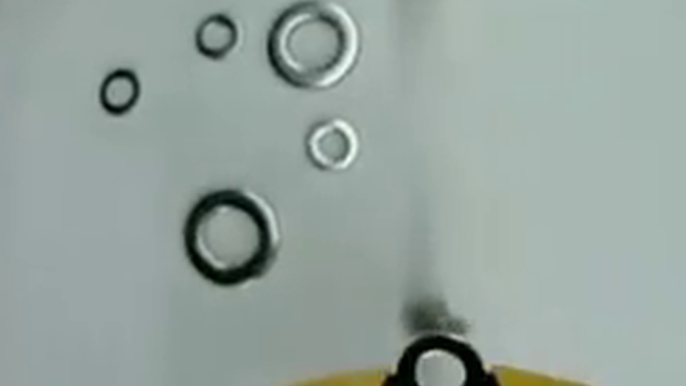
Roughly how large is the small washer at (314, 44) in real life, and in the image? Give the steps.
True size ≈ 3.5 cm
Opposite edges: (270, 44), (357, 44)
Size in the image = 357 - 270 = 87 px
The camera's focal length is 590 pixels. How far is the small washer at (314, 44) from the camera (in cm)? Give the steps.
Distance from the camera = focal length × true size / size in the image = 590 × 3.5 / 87 = 23.7 cm
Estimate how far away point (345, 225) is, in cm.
21.5
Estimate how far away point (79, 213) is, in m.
0.21
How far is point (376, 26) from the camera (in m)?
0.24
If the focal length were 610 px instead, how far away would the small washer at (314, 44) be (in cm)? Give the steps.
Distance from the camera = focal length × true size / size in the image = 610 × 3.5 / 87 = 24.5 cm
